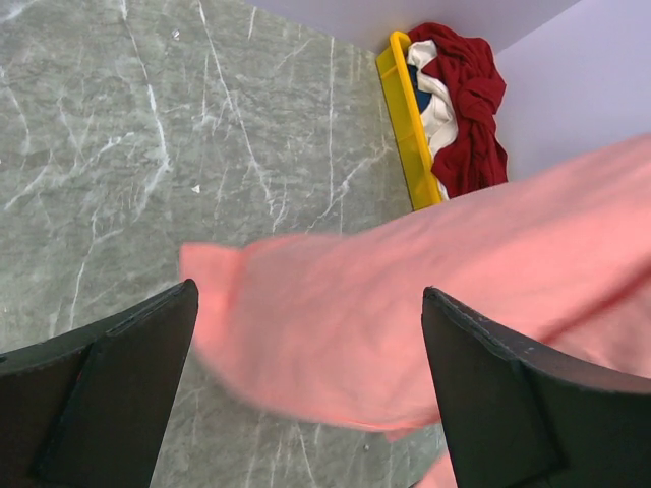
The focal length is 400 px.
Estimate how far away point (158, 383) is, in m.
0.116
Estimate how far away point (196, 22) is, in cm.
50.3
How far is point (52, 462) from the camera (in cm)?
7.3
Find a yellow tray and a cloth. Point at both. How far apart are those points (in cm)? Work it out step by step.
Yellow tray: at (392, 65), depth ≈ 69.9 cm
Cloth: at (439, 121), depth ≈ 69.2 cm
Difference across the image ≈ 13.0 cm
Depth difference = 69.9 - 69.2 = 0.7 cm
Straight-line distance = √(difference across the image² + depth difference²) = √(13.0² + 0.7²) = 13.0 cm
